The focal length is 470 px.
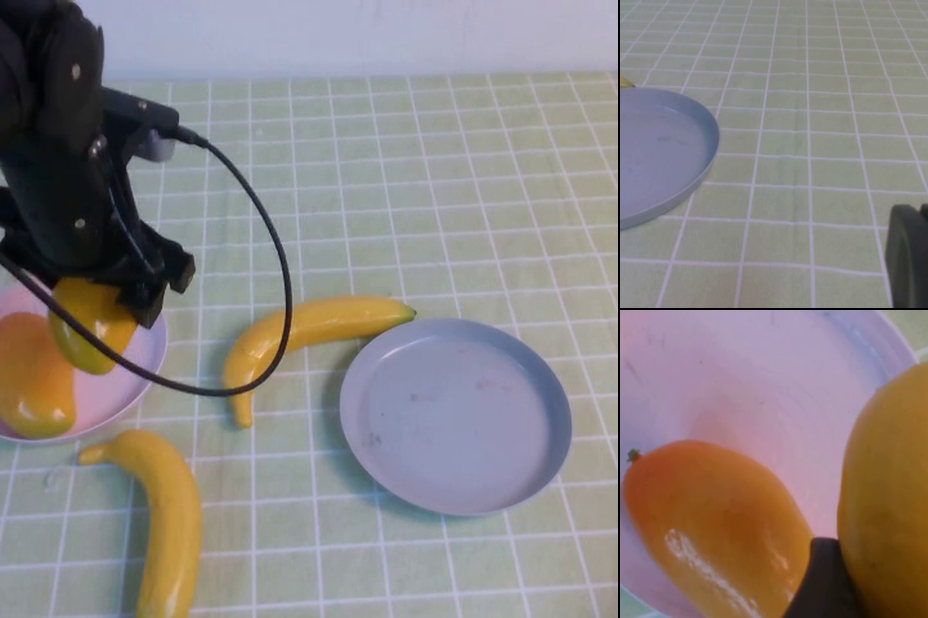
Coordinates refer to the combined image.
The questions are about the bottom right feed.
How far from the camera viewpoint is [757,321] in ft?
0.761

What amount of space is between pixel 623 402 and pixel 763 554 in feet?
0.378

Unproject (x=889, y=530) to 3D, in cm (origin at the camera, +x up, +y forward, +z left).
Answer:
(-1.2, 8.2, -2.0)

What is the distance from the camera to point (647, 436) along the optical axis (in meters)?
0.252

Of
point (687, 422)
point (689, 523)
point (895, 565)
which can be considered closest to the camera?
point (895, 565)

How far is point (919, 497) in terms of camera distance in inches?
3.12

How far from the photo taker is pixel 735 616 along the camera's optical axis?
0.198 m

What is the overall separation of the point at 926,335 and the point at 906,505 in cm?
16.5

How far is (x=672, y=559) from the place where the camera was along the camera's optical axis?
0.204 meters

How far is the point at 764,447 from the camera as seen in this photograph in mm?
243

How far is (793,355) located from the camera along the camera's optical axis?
0.232 meters

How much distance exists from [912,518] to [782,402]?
16.4cm

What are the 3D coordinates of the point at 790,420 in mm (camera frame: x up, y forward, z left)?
(22, 238, -9)

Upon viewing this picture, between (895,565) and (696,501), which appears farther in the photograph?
(696,501)

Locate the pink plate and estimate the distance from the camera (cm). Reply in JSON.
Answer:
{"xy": [737, 371], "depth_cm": 23.8}

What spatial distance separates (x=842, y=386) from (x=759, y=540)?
8.8cm

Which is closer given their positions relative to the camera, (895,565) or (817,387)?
(895,565)

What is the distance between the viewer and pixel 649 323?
9.35 inches
